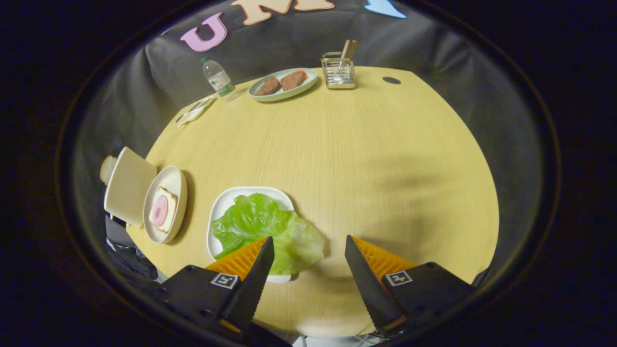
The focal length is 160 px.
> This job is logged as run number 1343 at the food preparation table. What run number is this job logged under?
Run number 1343
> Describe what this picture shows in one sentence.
A robot gripper reaches over a light wooden table that holds plates of food, including green lettuce and brown patties, along with a bottle and a small wire basket.
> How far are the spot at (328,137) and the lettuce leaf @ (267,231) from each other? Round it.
20 centimetres
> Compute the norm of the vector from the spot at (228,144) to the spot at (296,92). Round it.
22 centimetres
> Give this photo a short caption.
Gripper above a table of sandwich ingredients
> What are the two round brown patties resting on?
They are resting on a pale oval plate.
